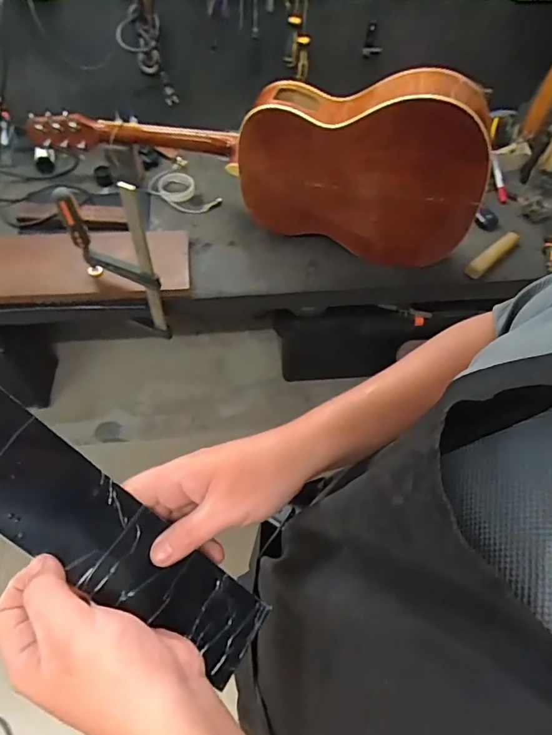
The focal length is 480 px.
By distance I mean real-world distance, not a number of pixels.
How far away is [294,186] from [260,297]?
241mm

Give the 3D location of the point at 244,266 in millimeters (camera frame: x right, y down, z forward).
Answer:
(-69, -222, 1044)

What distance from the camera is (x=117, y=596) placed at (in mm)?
347

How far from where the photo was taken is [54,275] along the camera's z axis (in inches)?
39.42

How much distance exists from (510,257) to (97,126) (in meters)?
1.021

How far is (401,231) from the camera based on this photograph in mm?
977

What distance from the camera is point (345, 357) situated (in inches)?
64.72

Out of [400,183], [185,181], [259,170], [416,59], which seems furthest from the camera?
[416,59]

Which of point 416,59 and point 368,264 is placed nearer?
point 368,264

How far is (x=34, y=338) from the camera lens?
5.768 feet

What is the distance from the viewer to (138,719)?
25.9 centimetres

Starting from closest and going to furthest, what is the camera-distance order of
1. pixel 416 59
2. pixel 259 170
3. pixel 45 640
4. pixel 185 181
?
pixel 45 640, pixel 259 170, pixel 185 181, pixel 416 59

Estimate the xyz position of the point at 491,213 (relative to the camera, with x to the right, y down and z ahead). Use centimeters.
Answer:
(52.9, -38.0, 117.3)

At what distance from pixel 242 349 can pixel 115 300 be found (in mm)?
822

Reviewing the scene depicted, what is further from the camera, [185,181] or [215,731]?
[185,181]

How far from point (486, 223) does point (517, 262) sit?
0.134 m

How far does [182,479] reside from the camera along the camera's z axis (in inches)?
13.92

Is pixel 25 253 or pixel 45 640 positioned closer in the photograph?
pixel 45 640

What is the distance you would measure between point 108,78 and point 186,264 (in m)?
0.570

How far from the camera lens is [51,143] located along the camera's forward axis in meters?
1.166

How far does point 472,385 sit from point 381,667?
0.569 feet

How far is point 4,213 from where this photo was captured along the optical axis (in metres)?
1.122

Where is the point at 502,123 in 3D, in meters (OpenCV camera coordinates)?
(0.569, -0.613, 1.199)
